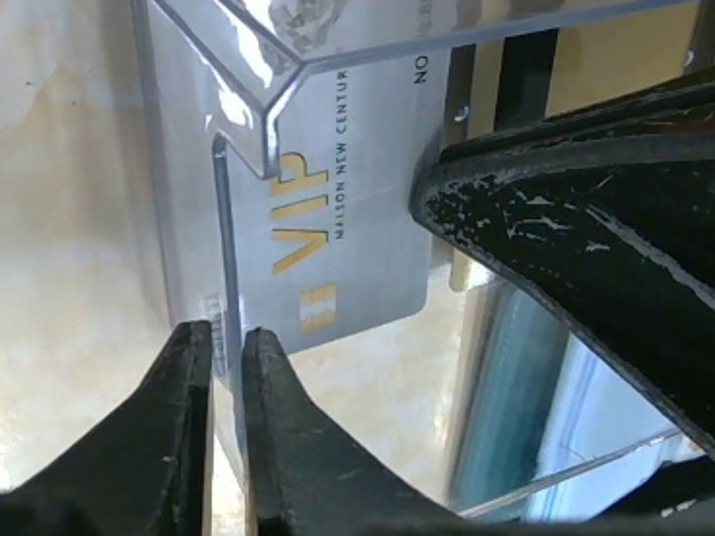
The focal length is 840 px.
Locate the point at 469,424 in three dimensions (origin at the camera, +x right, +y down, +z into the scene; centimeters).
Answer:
(3.1, 4.5, 25.3)

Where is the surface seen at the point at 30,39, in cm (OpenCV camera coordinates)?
(-5.4, -3.8, 13.1)

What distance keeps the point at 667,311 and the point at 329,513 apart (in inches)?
3.76

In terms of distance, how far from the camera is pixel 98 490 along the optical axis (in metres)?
0.075

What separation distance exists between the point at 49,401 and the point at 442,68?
107mm

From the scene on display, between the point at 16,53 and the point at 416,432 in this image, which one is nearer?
the point at 16,53

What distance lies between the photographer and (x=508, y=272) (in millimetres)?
168

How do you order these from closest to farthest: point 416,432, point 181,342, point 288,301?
point 181,342, point 288,301, point 416,432

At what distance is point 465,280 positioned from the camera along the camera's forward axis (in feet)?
0.712

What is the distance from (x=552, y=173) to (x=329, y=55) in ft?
0.143

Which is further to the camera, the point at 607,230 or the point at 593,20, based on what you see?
the point at 593,20

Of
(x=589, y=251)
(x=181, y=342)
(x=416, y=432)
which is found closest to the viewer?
(x=181, y=342)

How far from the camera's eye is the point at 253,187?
0.510ft

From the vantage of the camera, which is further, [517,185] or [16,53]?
[517,185]

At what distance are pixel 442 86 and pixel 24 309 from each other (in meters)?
0.093

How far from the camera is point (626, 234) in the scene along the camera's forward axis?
0.488 feet

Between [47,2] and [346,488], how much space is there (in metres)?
0.095

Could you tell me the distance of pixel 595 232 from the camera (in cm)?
15.2

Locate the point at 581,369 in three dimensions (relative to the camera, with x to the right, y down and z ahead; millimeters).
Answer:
(59, 27, 240)

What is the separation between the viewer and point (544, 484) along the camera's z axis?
0.270 metres

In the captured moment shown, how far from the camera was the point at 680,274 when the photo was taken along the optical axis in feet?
0.480

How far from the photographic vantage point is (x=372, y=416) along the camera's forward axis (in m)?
0.231

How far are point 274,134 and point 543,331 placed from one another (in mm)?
108
